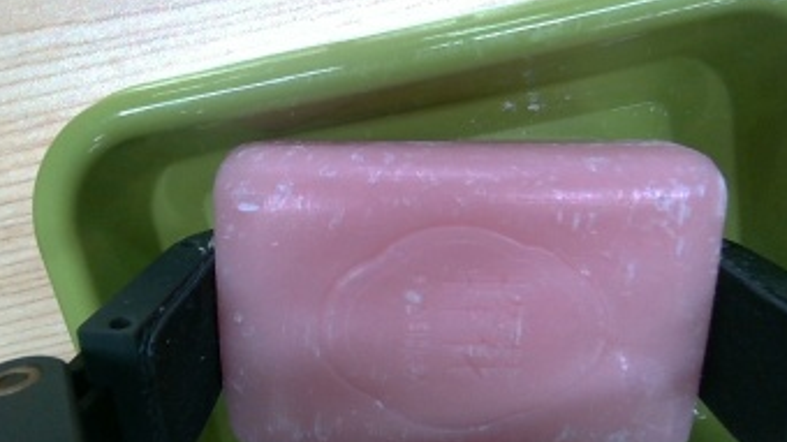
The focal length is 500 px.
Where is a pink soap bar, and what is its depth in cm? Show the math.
Pixel: (466, 283)
Edge pixels: (221, 305), (709, 305)
Span in the image = 709 - 221 = 488 px
True span ≈ 7.0 cm
Depth = focal length × true span / span in the image = 500 × 7.0 / 488 = 7.2 cm
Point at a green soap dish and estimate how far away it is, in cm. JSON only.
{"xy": [721, 61], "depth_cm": 8.4}
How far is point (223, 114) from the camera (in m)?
0.07
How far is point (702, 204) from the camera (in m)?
0.06
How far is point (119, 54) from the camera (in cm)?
10.8
